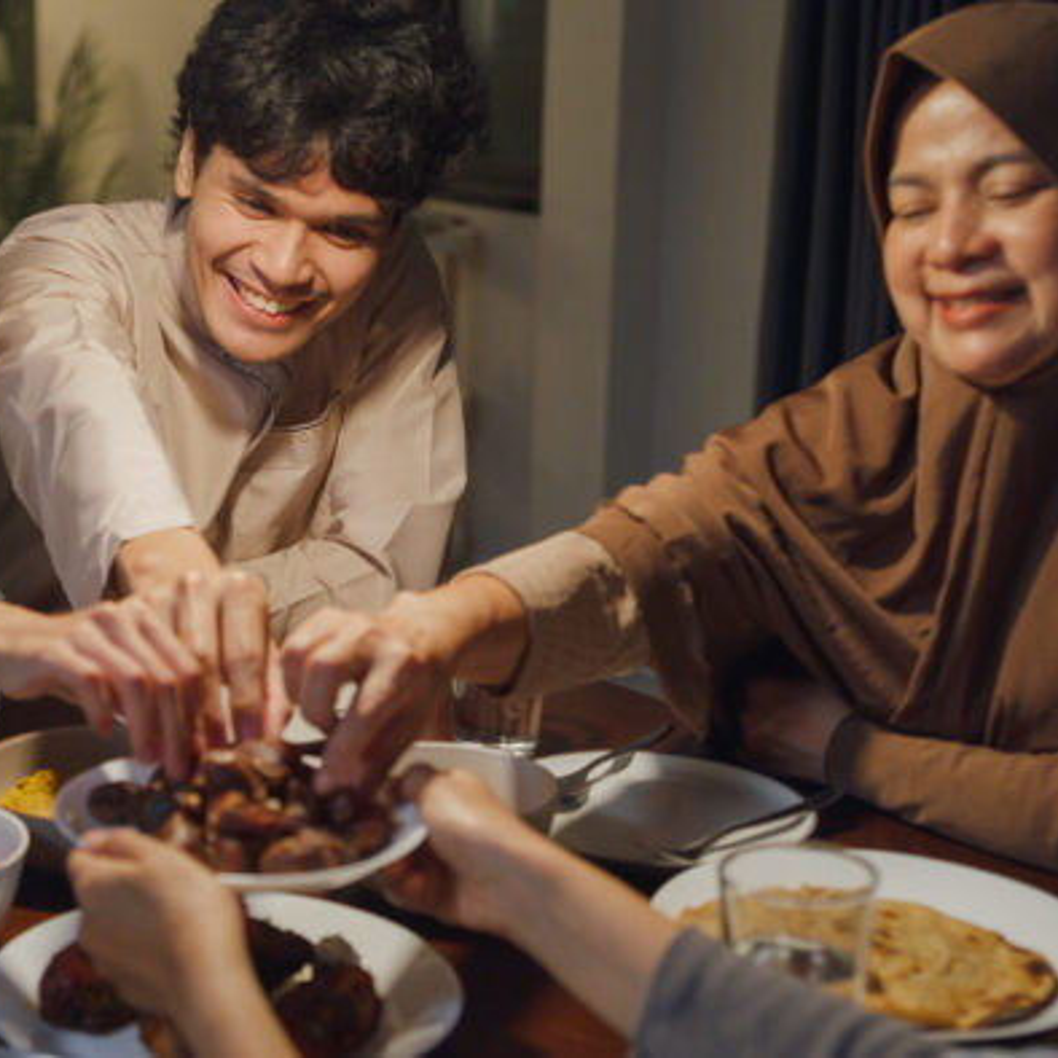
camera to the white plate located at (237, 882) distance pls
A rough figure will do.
1.3 meters

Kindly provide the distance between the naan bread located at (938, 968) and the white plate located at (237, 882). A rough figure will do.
0.4 meters

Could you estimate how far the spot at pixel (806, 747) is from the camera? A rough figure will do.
1.8 meters

